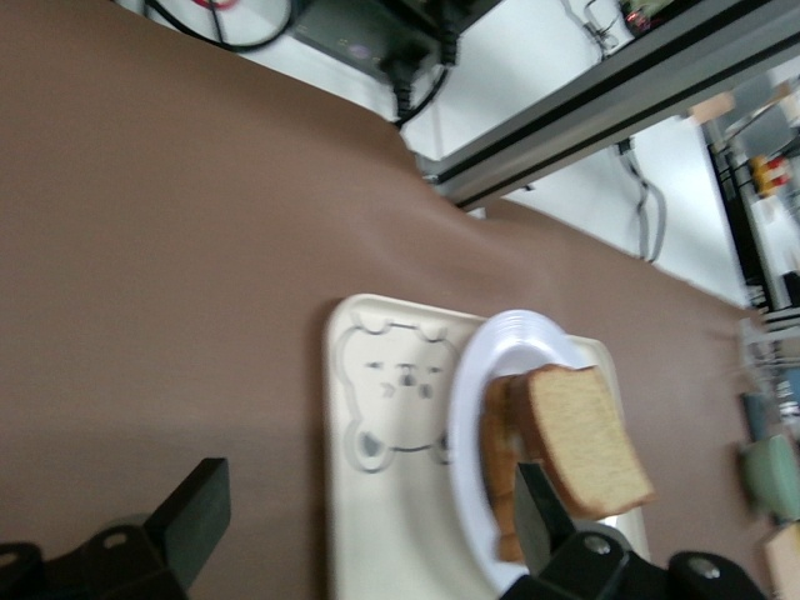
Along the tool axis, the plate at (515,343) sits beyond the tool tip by 228 millimetres.
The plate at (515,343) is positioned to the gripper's right.
